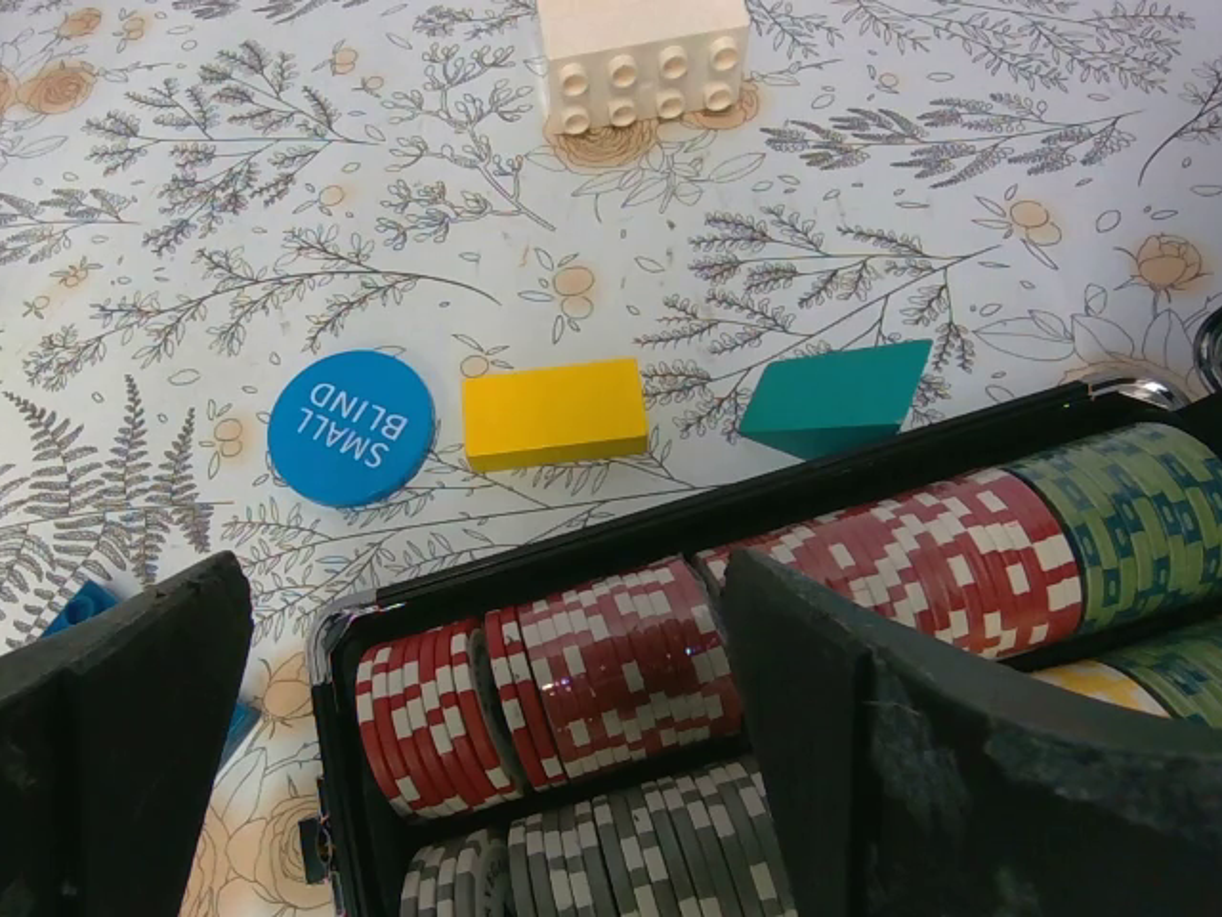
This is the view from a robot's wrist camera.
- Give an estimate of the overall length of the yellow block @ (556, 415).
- I'd say 49 mm.
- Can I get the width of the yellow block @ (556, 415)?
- Just about 26 mm.
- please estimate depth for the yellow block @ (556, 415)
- Somewhere near 228 mm.
